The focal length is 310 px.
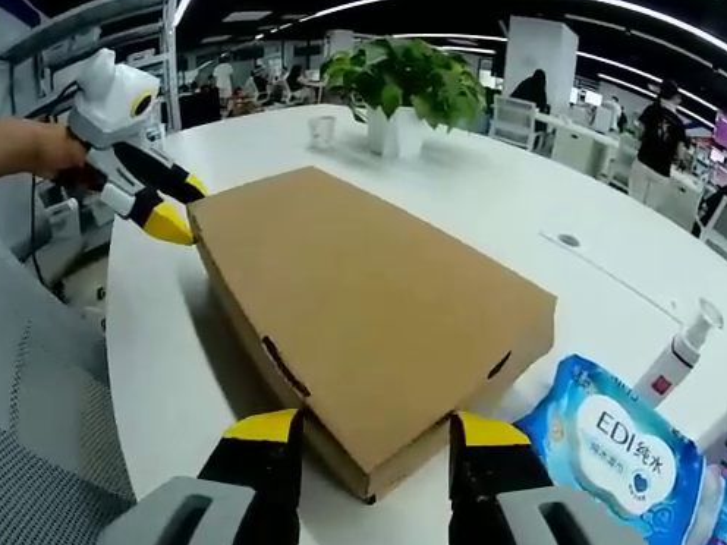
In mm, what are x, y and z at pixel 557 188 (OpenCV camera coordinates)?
(467, -203, 623)

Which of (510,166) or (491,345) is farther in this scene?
(510,166)

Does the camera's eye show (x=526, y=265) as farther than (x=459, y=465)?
Yes

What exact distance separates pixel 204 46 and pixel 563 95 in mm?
6963

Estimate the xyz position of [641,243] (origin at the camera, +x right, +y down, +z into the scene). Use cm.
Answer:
(55.4, -5.6, 43.4)

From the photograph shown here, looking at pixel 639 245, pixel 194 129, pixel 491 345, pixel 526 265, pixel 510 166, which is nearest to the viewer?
pixel 491 345

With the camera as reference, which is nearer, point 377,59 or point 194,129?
point 377,59

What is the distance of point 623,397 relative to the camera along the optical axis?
6.16 inches

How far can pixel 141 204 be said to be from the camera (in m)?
0.198

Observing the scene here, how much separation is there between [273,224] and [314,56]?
7.054 metres

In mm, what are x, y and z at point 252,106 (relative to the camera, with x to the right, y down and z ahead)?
(-1974, -2918, 4651)

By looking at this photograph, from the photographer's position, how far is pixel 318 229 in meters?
0.212

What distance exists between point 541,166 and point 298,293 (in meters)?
0.896

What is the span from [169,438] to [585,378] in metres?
0.309

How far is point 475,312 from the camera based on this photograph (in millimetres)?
148

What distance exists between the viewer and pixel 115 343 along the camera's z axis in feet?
0.764

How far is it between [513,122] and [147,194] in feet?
11.089

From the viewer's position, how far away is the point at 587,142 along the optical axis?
2.204 metres

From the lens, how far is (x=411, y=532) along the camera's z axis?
0.135 m

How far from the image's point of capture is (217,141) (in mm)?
909

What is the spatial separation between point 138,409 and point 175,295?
0.468ft

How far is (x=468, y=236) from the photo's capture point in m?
0.409

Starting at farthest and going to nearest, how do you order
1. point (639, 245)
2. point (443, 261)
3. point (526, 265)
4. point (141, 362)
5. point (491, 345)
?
point (639, 245)
point (526, 265)
point (141, 362)
point (443, 261)
point (491, 345)
